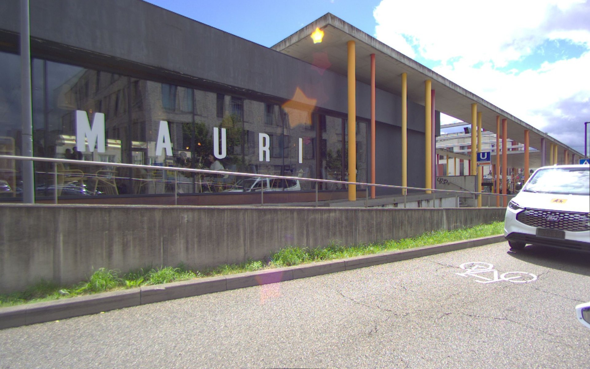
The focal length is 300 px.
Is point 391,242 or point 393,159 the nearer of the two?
point 391,242

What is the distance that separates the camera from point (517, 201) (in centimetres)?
644

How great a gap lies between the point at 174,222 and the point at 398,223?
201 inches

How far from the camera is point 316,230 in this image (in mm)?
5835

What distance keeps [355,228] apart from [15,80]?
5935 millimetres

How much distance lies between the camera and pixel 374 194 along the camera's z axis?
12.8 meters

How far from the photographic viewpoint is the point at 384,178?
14.3 metres

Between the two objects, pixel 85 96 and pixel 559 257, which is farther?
pixel 85 96

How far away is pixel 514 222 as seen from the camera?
6426 millimetres

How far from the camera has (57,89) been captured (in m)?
6.81

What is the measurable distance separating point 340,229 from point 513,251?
3756 millimetres

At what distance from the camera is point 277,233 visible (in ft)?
17.6

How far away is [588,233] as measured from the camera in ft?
18.0

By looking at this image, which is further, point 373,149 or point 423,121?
point 423,121

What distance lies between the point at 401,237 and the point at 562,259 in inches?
119

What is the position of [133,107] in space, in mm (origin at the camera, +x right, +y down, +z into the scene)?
(-5712, -2665, 10553)

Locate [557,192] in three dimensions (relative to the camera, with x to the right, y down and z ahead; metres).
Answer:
(5.33, 0.11, 6.20)

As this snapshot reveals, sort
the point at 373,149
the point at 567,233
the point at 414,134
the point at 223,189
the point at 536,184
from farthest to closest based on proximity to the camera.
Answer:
the point at 414,134 → the point at 373,149 → the point at 223,189 → the point at 536,184 → the point at 567,233

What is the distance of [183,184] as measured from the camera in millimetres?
8395

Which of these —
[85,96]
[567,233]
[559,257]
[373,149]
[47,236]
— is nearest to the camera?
[47,236]

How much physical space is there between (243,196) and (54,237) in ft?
18.2

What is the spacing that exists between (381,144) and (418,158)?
348cm

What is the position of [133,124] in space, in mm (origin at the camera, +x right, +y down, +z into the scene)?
(-6988, -2567, 12903)
